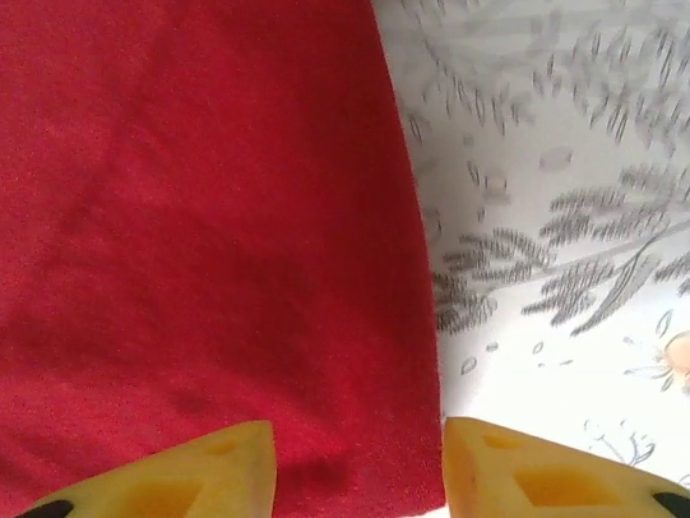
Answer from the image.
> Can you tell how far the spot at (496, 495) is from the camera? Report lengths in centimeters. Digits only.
6.4
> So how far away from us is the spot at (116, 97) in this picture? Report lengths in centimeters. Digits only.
13.0
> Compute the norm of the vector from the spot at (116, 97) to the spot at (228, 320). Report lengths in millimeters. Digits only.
66
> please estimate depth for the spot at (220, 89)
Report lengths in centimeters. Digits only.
12.6
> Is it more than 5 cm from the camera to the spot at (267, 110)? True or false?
true
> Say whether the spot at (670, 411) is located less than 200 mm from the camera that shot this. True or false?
true
